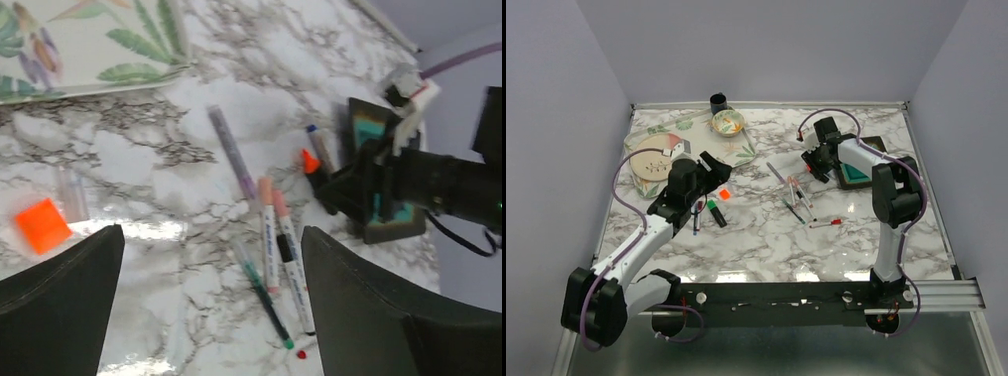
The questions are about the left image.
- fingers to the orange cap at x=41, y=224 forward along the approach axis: 7 centimeters
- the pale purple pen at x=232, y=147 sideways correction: 1 centimeter to the right
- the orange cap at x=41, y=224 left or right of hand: left
